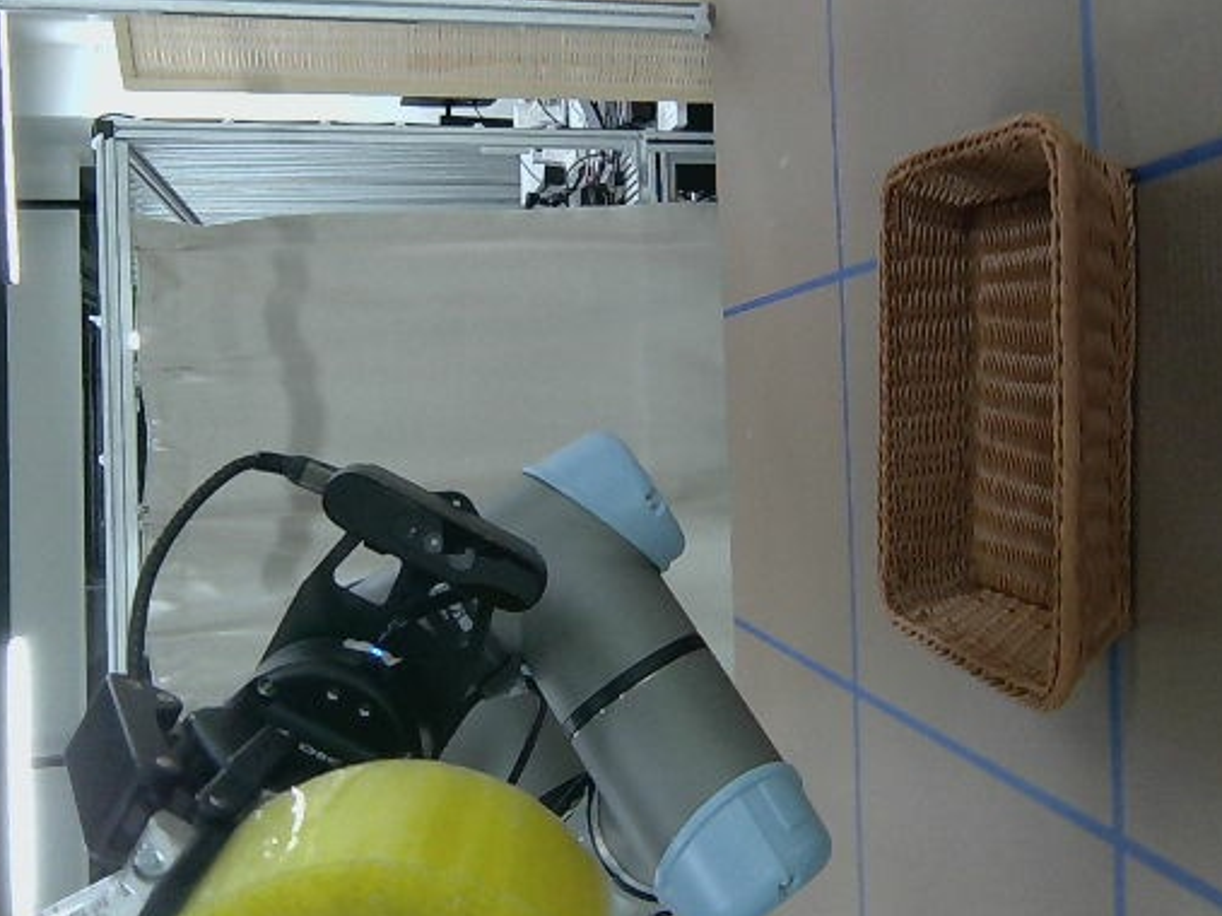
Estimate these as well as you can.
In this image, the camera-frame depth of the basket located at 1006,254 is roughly 785 mm.
